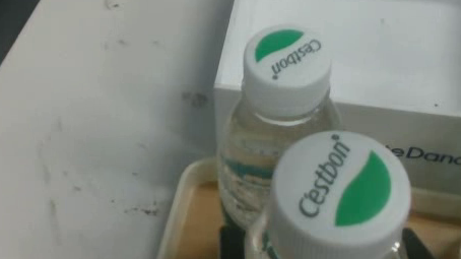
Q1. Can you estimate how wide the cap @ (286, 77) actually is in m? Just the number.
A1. 0.030

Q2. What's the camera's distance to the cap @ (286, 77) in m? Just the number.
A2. 0.214

